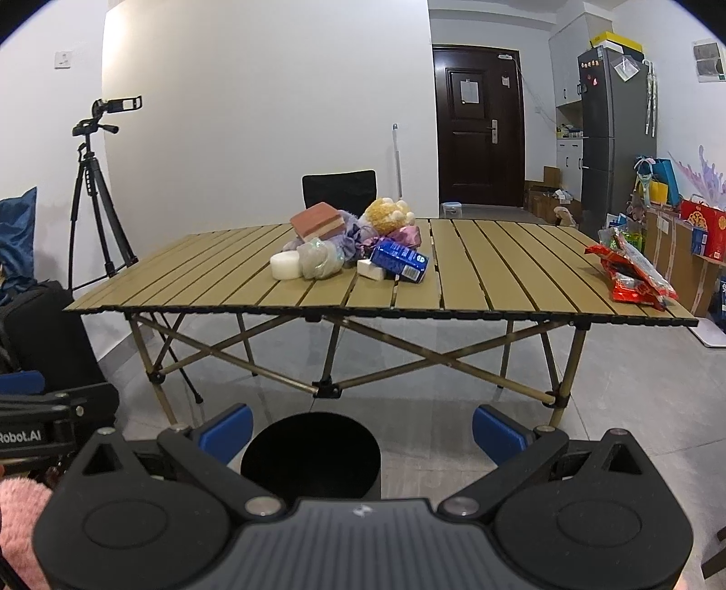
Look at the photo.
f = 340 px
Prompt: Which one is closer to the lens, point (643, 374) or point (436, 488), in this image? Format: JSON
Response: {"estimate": "point (436, 488)"}

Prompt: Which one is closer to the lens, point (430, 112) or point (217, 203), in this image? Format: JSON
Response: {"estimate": "point (430, 112)"}

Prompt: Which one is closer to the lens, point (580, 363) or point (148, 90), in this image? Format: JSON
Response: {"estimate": "point (580, 363)"}

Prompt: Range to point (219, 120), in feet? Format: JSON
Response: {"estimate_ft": 6.0}

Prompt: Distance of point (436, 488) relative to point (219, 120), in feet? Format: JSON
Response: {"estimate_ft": 7.9}

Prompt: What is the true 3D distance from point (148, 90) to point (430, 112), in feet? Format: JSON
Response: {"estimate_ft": 7.0}

